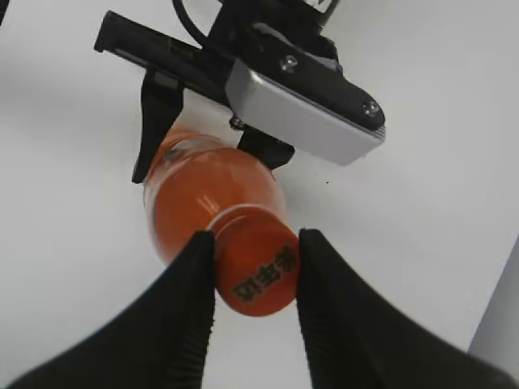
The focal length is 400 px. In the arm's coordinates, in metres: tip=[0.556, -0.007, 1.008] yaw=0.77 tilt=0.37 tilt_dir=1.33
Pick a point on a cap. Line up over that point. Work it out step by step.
Cap: at (259, 271)
Spot straight below the gripper: (257, 263)
Offset right in the image ~ -0.003 m
Offset up in the image ~ 0.001 m
Image right, in the arm's axes = (cos(yaw), sin(yaw)) = (cos(0.77), sin(0.77)) = (0.718, 0.696)
Image up, in the arm's axes = (-sin(yaw), cos(yaw)) = (-0.696, 0.718)
Move = offset right * image right + offset up * image up = -0.003 * (0.718, 0.696) + 0.001 * (-0.696, 0.718) = (-0.003, -0.001) m
New position = tip + move = (0.556, -0.007) + (-0.003, -0.001) = (0.553, -0.008) m
Length of the move = sqrt((-0.003)**2 + (-0.001)**2) = 0.003 m
Lined up before the move (within 0.02 m)? 0.003 < 0.02, so yes
